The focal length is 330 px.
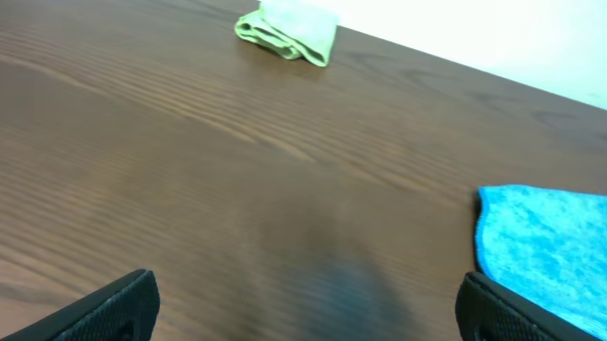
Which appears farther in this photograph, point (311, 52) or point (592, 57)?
point (592, 57)

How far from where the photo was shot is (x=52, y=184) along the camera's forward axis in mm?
249

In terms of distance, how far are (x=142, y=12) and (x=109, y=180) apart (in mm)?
315

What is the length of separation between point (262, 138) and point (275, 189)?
6.6cm

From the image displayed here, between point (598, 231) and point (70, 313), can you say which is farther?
point (598, 231)

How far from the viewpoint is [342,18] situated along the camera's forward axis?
1.874 feet

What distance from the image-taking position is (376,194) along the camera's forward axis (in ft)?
1.015

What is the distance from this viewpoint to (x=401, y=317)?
0.757ft

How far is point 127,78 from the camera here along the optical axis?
355 millimetres

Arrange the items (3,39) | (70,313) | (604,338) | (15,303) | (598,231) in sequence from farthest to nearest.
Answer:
(3,39)
(598,231)
(604,338)
(15,303)
(70,313)

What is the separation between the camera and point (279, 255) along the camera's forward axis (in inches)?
9.68

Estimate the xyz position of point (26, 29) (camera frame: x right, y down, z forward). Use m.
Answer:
(-0.323, -0.165, 0.381)

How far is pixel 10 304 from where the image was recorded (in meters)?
0.190

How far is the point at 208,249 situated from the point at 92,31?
0.344 meters

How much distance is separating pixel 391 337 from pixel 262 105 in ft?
0.858

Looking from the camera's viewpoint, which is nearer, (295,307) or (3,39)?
(295,307)

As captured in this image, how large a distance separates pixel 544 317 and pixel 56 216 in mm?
281

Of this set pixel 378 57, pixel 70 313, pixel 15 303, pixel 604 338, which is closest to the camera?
pixel 70 313

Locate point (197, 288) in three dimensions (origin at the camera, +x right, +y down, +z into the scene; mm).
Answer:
(-71, 79, 217)

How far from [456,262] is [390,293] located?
0.073 meters

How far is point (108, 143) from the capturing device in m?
0.287

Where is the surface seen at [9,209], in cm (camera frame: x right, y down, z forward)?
(-20.8, 2.7, 22.9)

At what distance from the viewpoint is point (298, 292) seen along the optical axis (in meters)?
0.229
